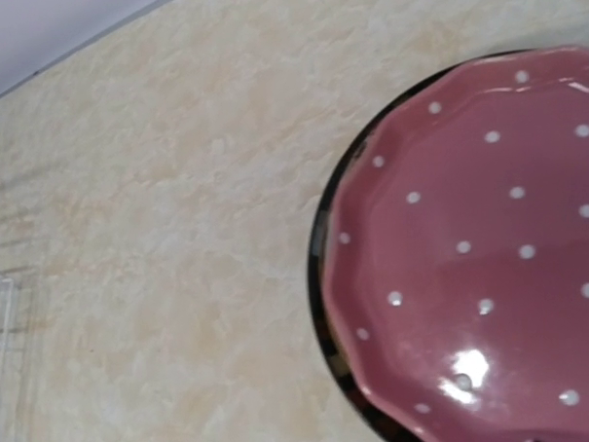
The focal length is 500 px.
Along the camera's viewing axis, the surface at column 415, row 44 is 33.0cm out.
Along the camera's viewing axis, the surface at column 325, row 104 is 34.8cm out.
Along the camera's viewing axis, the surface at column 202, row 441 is 30.7cm out.
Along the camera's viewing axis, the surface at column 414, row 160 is 24.9cm out.
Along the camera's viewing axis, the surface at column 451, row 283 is 21.5cm out.
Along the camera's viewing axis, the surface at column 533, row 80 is 22.7cm out.
